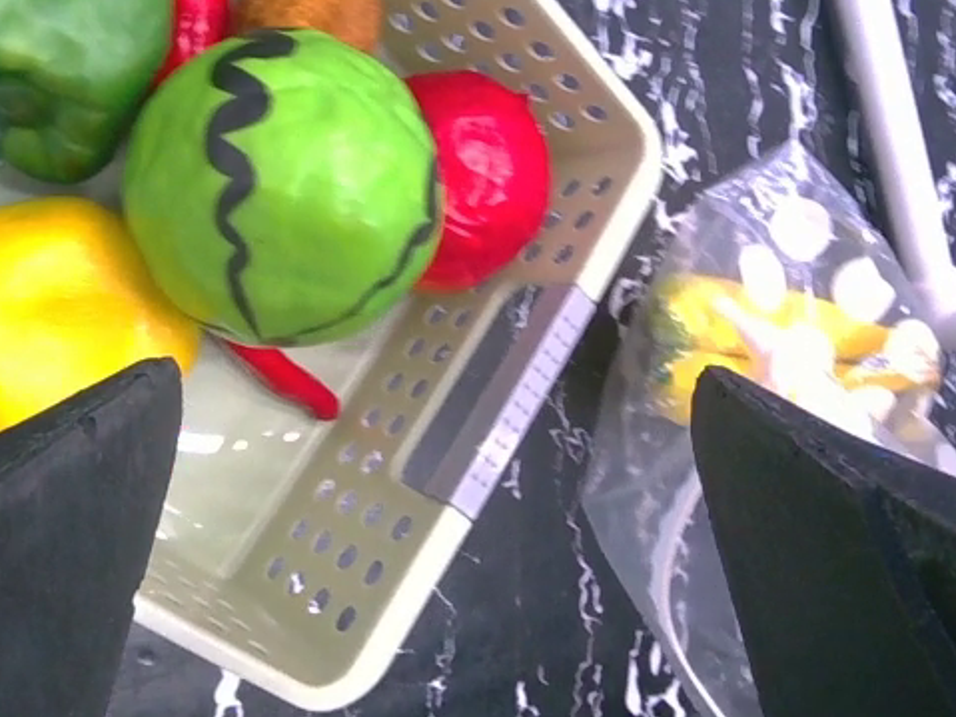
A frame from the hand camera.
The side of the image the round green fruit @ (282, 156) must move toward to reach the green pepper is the left.
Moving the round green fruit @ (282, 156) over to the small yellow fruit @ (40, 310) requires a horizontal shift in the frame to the left.
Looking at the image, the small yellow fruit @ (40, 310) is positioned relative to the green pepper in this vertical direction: down.
